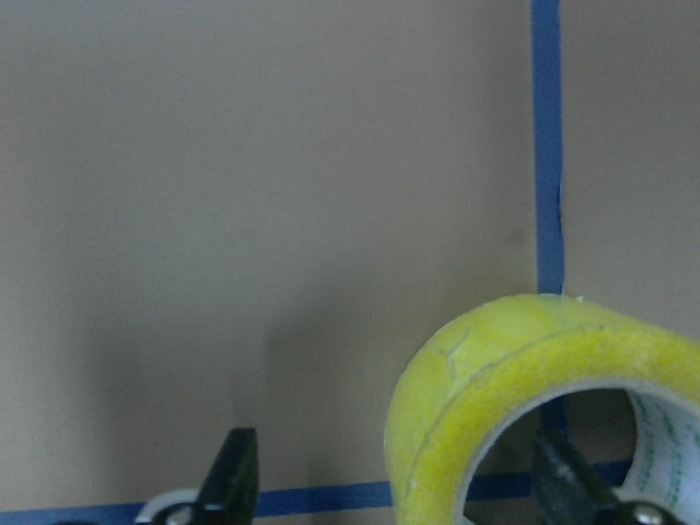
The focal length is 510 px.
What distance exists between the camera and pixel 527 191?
180 mm

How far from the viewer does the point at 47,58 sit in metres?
0.171

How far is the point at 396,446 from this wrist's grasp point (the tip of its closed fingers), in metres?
0.004

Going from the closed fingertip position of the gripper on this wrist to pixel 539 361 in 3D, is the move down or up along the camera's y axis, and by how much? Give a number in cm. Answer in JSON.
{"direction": "up", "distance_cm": 3.1}

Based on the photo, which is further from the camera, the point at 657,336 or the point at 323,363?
the point at 323,363

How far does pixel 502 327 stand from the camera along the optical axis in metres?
0.158

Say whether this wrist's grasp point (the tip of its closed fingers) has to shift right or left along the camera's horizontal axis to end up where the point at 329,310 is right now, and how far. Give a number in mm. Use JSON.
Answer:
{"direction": "left", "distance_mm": 21}

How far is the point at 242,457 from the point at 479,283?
0.331ft

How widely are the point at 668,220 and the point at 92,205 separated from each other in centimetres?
20.4

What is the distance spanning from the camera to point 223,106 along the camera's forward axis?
0.174 m

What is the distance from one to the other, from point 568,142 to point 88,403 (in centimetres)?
19.5

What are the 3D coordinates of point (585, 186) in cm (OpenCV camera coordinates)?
(8.3, -2.8, 18.0)

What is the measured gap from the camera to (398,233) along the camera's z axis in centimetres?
18.0

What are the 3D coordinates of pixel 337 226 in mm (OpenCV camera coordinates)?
(-5, -13, 179)

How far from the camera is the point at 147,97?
6.82 inches

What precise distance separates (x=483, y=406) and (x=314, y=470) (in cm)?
8.1

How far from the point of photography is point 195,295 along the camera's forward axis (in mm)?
181

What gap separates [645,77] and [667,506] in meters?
0.146

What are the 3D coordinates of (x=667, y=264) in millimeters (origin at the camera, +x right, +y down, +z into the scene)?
(114, 0, 184)

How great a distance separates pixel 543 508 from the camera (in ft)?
0.414

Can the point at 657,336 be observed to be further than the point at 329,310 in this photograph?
No

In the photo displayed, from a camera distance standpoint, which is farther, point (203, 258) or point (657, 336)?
point (203, 258)

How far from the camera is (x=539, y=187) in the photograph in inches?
7.07

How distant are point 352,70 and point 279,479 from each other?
0.150 meters

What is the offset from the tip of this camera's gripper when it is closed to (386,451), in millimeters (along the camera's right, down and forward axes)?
(0, 10, 22)
